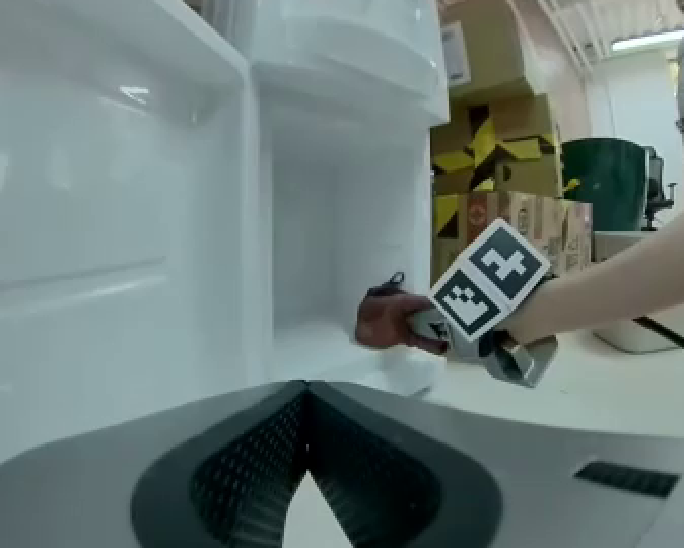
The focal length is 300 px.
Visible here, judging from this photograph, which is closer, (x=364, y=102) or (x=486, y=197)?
(x=364, y=102)

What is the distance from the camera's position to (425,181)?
43.2 cm

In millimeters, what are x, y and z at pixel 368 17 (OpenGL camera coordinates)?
(41, 333, -318)

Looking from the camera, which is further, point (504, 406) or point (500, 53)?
point (500, 53)

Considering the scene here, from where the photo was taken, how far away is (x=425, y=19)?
358mm

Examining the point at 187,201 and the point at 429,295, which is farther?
the point at 429,295

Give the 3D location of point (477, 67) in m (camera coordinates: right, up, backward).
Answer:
(0.299, 0.427, -0.538)

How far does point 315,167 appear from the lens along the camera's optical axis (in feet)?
1.617

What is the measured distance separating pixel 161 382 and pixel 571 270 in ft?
2.985

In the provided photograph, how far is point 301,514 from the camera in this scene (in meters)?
0.235

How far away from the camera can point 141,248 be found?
6.65 inches

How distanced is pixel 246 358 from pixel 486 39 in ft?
2.400

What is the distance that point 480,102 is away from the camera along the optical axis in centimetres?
61.3

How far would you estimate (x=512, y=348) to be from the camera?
0.291 metres

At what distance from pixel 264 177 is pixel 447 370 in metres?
0.436

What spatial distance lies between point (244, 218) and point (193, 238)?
4.4 cm

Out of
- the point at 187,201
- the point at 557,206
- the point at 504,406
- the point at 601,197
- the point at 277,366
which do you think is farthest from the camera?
the point at 601,197

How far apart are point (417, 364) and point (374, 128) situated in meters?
0.328

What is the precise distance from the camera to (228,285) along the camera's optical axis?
0.242 metres

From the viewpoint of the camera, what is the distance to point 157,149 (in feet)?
0.559

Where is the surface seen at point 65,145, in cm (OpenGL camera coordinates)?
(-13.6, 6.0, -10.8)

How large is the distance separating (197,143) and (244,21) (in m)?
0.134

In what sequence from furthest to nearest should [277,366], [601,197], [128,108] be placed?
[601,197] > [277,366] > [128,108]
